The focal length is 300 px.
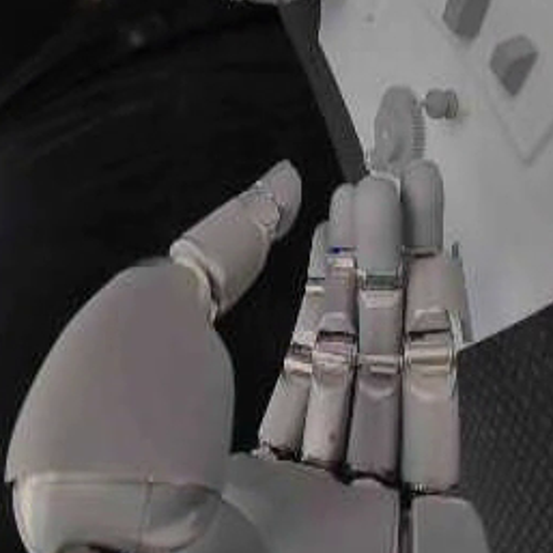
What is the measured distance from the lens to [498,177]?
127 mm

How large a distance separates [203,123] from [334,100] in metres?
0.859

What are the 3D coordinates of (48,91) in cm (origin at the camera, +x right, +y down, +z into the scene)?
(-131.1, -90.0, 126.4)

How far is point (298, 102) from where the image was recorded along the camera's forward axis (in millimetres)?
1110

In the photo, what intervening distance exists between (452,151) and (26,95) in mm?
2077

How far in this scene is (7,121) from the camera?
128.3cm

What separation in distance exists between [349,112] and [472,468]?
12.68 inches

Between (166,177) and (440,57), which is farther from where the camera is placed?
(166,177)

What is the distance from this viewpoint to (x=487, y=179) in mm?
136

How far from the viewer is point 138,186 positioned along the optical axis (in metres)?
1.013

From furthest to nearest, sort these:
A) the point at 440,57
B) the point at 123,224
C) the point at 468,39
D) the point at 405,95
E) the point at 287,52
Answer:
the point at 287,52 → the point at 123,224 → the point at 405,95 → the point at 440,57 → the point at 468,39

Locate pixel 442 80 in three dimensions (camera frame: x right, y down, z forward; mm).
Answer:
(104, -97, 153)

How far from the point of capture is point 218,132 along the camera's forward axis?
1074mm

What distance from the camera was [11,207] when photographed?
1.053m

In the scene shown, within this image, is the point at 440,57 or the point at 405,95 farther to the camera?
the point at 405,95

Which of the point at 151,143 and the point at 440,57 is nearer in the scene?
the point at 440,57

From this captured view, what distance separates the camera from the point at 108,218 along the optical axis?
0.972 metres

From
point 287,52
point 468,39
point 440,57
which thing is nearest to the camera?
point 468,39

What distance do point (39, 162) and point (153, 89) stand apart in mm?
673

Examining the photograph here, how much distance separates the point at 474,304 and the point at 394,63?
156mm

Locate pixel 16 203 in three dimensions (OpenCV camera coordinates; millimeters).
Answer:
(-1262, -306, 1060)

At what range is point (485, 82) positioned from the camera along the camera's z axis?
11.4 cm

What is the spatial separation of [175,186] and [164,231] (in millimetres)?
157
